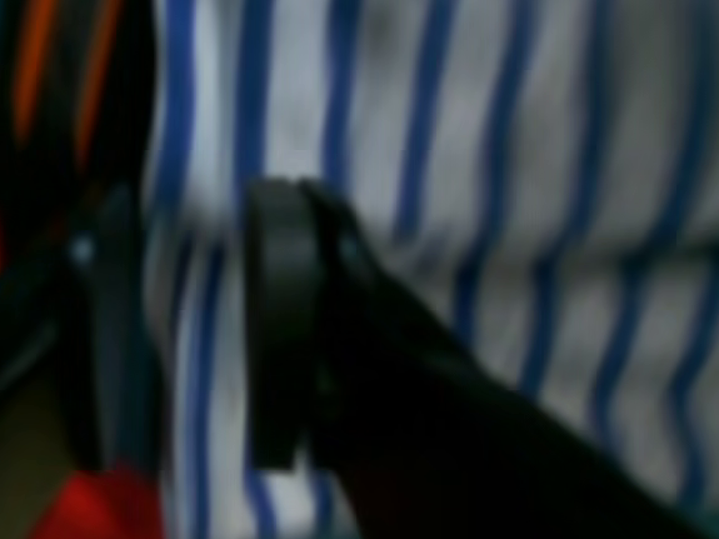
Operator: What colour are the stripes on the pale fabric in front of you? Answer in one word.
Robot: Blue
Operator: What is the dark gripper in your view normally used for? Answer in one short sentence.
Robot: It is used for grasping and holding objects.
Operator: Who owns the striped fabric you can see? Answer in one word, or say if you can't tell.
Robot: I can't tell who owns it from the photo.
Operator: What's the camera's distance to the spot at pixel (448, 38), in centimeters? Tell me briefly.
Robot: Approximately 14 cm.
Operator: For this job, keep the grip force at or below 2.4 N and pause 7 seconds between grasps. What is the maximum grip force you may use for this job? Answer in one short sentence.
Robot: The maximum grip force is 2.4 N.
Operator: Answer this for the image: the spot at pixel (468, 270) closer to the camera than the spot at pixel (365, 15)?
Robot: no
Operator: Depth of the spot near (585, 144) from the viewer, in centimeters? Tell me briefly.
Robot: Somewhere near 15 cm.
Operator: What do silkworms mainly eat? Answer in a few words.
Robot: Mulberry leaves
